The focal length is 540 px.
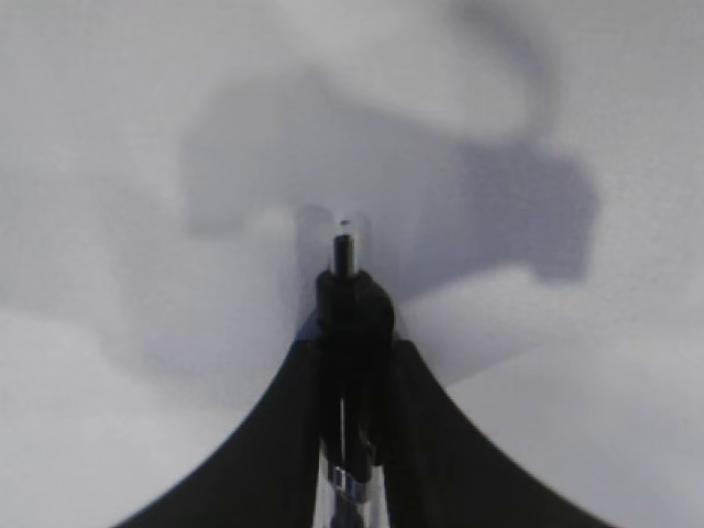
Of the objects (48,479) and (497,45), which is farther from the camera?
(48,479)

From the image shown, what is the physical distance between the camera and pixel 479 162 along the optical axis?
106 millimetres

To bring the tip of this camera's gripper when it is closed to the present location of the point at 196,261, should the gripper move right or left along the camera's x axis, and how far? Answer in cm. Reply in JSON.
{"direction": "left", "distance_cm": 3.2}

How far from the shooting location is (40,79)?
0.325ft

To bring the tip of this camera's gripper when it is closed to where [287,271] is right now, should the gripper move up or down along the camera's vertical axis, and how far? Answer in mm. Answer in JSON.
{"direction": "up", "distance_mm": 20}

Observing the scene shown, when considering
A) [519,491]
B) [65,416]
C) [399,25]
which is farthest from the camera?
[65,416]

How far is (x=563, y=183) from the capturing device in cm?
10.8

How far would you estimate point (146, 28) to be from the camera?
0.10 metres

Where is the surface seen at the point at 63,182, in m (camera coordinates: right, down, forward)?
(-0.057, -0.012, 0.106)

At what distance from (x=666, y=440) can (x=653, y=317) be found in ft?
0.12

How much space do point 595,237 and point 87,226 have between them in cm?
10.4

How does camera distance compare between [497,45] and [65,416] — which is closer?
[497,45]

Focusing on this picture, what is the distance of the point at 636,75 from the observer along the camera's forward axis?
0.10m

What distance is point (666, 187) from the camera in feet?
0.36

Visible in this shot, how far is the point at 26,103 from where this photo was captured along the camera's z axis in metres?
0.10

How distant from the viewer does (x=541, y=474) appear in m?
0.14

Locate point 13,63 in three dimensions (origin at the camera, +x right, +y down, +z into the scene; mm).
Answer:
(-61, -33, 98)

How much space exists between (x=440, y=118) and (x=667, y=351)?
0.247 ft

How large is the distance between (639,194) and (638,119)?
1.5 cm

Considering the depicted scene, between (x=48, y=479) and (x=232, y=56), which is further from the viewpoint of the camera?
(x=48, y=479)

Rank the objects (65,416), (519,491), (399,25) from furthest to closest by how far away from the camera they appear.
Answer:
(65,416), (399,25), (519,491)

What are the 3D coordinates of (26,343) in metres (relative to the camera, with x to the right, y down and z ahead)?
(-0.072, 0.022, 0.120)

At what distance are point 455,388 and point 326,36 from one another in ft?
0.27

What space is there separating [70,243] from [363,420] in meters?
0.07

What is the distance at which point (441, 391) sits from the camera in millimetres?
93

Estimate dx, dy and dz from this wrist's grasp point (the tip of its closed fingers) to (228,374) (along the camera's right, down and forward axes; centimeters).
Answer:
(-2.8, 0.4, 0.3)

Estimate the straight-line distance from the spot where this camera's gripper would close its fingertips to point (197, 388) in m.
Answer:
0.04
